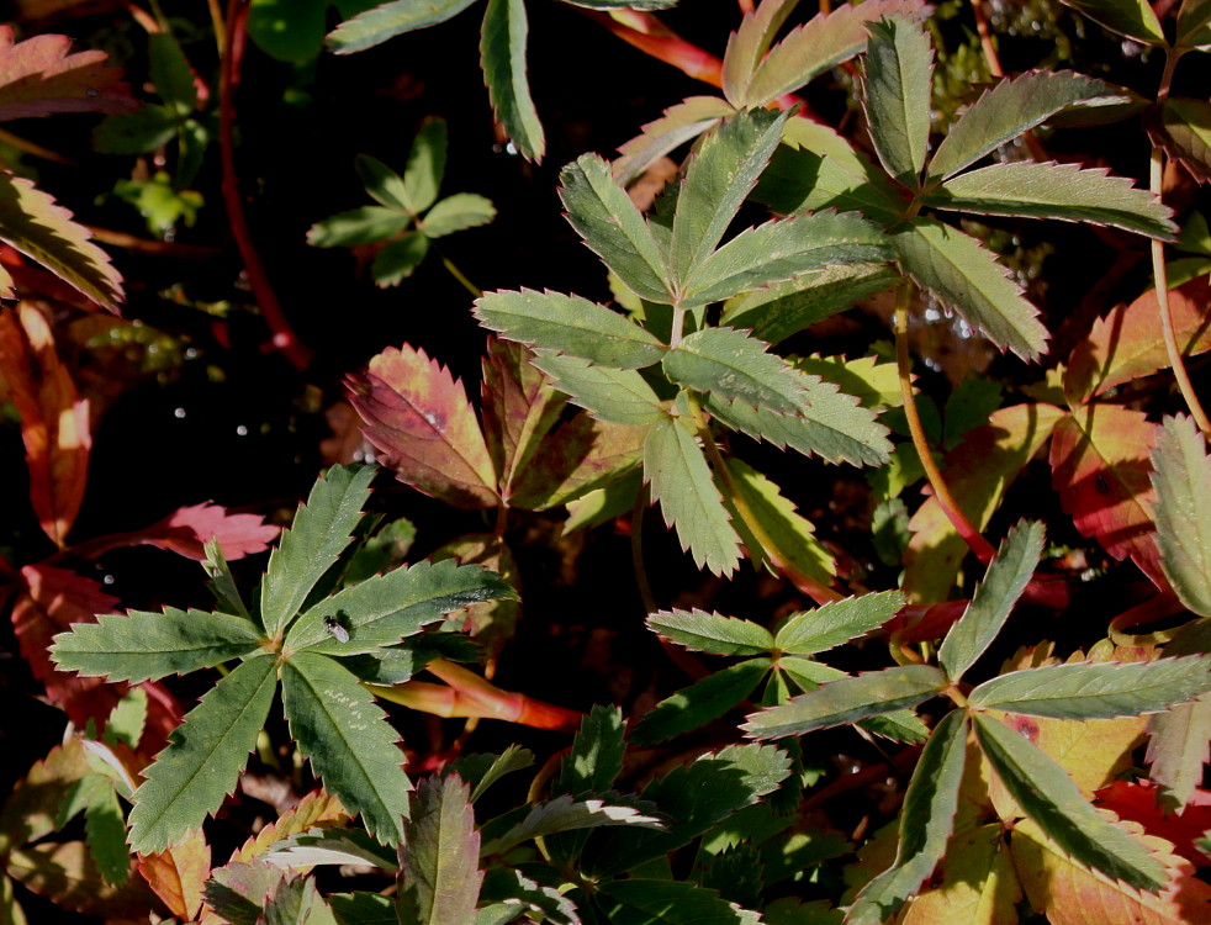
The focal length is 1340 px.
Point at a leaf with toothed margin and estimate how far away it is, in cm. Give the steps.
Pixel: (204, 757)
Edges: (137, 851), (270, 659)
Apparent size = √((270 - 137)² + (851 - 659)²) = 234 px
Actual size ≈ 4.1 cm
Depth = focal length × actual size / apparent size = 1340 × 4.1 / 234 = 23.5 cm
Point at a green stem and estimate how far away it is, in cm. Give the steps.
Pixel: (923, 443)
Edges: (898, 290), (982, 561)
Apparent size = √((982 - 898)² + (561 - 290)²) = 284 px
Actual size ≈ 5.8 cm
Depth = focal length × actual size / apparent size = 1340 × 5.8 / 284 = 27.4 cm
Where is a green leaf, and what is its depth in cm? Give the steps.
Pixel: (1057, 197)
Edges: (921, 197), (1170, 210)
Apparent size = √((1170 - 921)² + (210 - 197)²) = 249 px
Actual size ≈ 4.6 cm
Depth = focal length × actual size / apparent size = 1340 × 4.6 / 249 = 24.8 cm
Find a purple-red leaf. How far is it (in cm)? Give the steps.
Pixel: (424, 427)
Edges: (373, 359), (485, 506)
Apparent size = √((485 - 373)² + (506 - 359)²) = 185 px
Actual size ≈ 3.9 cm
Depth = focal length × actual size / apparent size = 1340 × 3.9 / 185 = 28.2 cm
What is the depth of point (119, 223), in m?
0.343
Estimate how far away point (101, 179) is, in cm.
34.7
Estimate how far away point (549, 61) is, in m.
0.345
